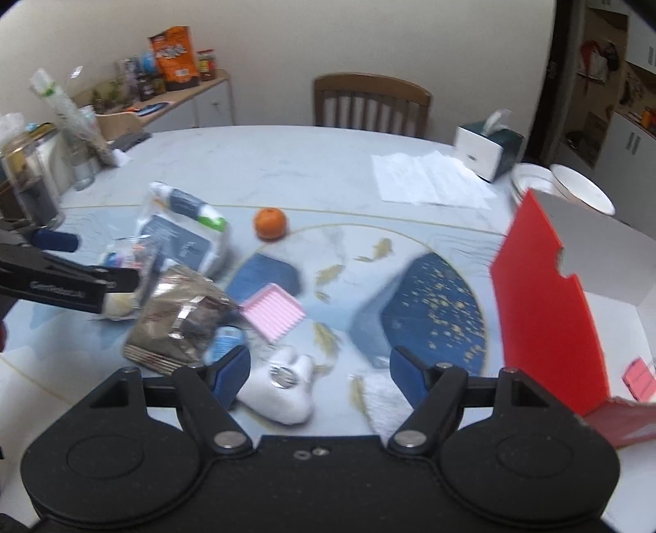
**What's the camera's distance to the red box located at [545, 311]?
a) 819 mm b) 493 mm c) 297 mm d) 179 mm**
d

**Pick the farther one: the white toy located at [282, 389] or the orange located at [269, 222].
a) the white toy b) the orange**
b

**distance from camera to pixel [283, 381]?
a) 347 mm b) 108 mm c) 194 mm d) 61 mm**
c

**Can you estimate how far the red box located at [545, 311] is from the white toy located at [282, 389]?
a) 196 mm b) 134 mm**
a

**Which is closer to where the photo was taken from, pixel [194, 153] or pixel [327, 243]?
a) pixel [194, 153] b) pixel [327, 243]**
b

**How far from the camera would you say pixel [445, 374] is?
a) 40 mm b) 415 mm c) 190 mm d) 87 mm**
d

